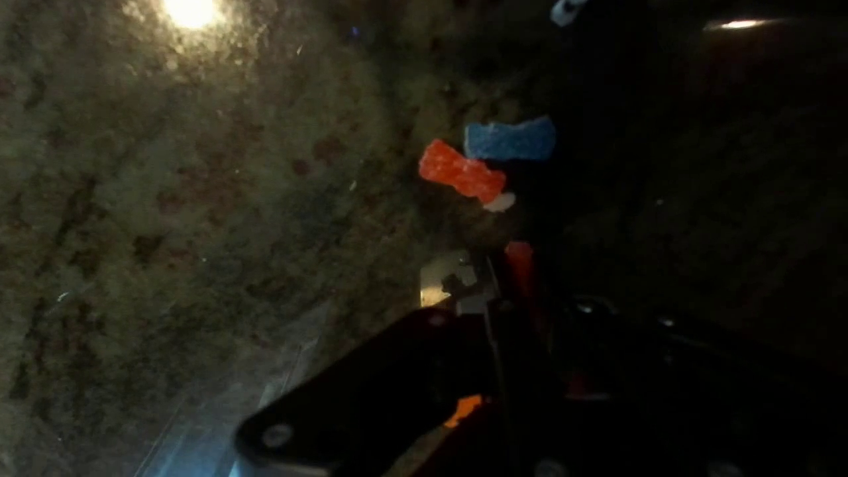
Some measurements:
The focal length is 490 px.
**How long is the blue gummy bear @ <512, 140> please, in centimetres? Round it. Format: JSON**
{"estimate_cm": 3}

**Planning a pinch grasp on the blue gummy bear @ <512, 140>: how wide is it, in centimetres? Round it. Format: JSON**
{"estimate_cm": 1}

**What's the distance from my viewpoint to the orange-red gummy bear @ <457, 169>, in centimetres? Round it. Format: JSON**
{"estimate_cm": 16}

